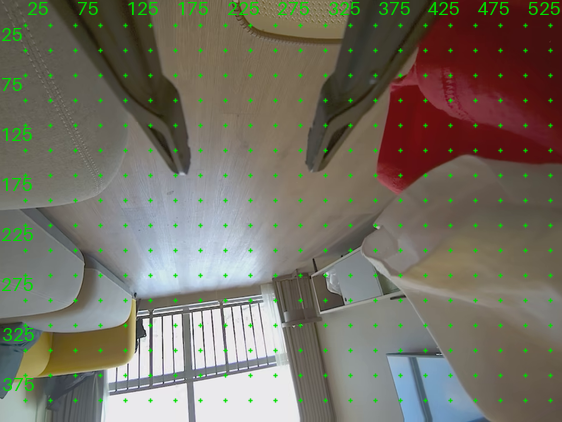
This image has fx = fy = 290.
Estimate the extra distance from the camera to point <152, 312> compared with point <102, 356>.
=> about 3.3 feet
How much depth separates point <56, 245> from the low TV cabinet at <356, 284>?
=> about 3.2 feet
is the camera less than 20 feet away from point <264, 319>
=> yes
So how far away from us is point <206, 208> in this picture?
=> about 4.4 feet
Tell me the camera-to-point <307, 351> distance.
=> about 10.6 feet
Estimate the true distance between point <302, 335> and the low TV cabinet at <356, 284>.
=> about 5.1 feet
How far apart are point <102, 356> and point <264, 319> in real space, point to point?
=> about 5.9 feet
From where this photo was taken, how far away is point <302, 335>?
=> about 10.7 feet
